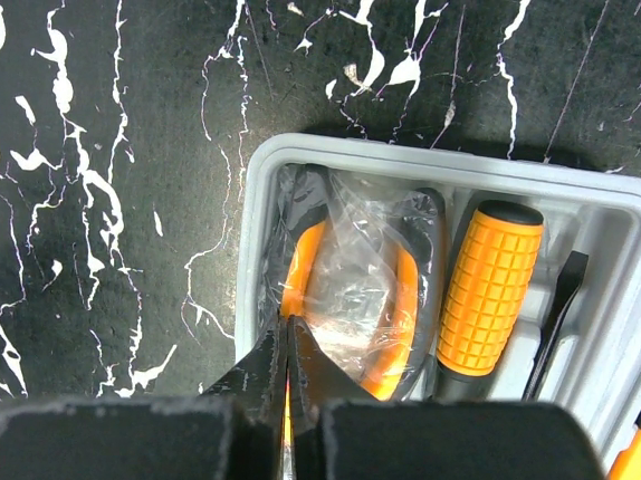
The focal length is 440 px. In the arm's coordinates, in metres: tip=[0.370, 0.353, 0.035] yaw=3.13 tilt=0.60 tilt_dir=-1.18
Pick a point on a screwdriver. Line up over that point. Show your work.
Screwdriver: at (501, 245)
Where the gripper would land: (307, 299)
Offset right in the picture ≈ 0.064 m
Offset up in the picture ≈ 0.033 m
Picture right, in the arm's axes = (cos(yaw), sin(yaw)) = (cos(3.13), sin(3.13)) = (-1.000, 0.012)
Picture up, in the arm's axes = (-sin(yaw), cos(yaw)) = (-0.012, -1.000)
Move = offset right · picture right + offset up · picture up = 0.064 · (-1.000, 0.012) + 0.033 · (-0.012, -1.000) = (-0.064, -0.032) m
Target = tip + move = (0.370, 0.353) + (-0.064, -0.032) = (0.306, 0.321) m
Length of the move = √((-0.064)² + (-0.032)²) = 0.072 m
Lined up to begin with (within 0.02 m)? 0.072 ≥ 0.02, so no
